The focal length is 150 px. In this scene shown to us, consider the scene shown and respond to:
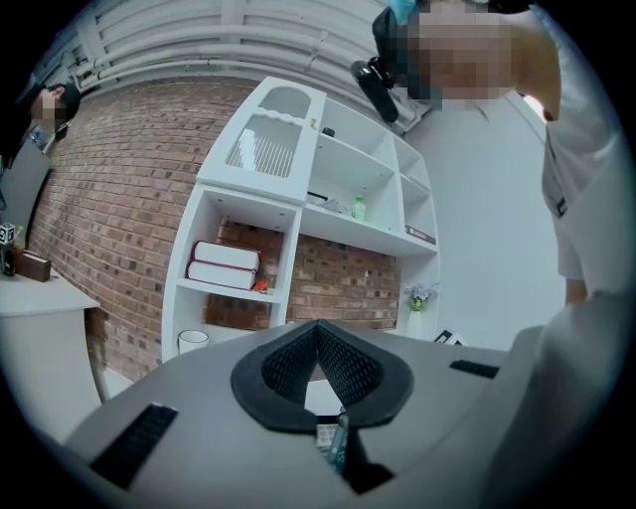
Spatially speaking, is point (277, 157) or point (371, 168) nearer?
point (277, 157)

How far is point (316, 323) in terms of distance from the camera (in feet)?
0.34

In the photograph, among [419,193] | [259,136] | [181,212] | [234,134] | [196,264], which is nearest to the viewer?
[196,264]

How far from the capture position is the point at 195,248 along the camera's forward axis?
1.084ft

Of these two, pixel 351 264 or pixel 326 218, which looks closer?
pixel 326 218

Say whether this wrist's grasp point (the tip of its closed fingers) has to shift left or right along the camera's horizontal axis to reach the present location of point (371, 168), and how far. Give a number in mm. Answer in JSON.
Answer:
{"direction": "right", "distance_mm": 247}

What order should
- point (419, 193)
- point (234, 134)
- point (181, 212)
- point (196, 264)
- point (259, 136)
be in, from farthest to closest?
point (419, 193), point (181, 212), point (259, 136), point (234, 134), point (196, 264)

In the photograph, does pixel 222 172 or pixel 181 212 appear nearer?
pixel 222 172

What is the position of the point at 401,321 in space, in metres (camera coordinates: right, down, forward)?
(0.488, 0.414, 0.727)

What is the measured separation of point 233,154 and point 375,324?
1.01 metres

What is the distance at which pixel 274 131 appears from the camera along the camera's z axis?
41.1cm

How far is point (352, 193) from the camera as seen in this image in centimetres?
78.5

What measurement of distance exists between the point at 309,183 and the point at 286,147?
0.30 m

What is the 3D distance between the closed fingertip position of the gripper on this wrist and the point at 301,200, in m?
0.34

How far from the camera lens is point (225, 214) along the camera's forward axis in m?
0.48

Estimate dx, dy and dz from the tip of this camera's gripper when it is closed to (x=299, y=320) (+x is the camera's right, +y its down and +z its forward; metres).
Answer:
(-0.081, 0.280, 0.538)

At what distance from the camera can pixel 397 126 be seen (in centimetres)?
122.8

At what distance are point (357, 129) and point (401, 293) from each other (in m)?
0.97

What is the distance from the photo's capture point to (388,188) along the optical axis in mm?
634

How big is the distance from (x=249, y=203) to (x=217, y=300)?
1.470ft

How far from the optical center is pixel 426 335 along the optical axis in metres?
0.57

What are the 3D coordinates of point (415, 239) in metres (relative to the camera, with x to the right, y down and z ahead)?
(0.425, -0.040, 0.564)

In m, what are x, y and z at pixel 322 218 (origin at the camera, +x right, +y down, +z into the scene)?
(0.022, -0.096, 0.465)

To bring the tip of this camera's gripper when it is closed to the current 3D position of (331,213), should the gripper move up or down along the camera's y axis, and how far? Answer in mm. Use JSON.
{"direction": "up", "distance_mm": 159}

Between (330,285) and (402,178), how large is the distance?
2.086 feet

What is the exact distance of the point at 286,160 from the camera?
403 millimetres

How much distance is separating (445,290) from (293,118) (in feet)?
3.23
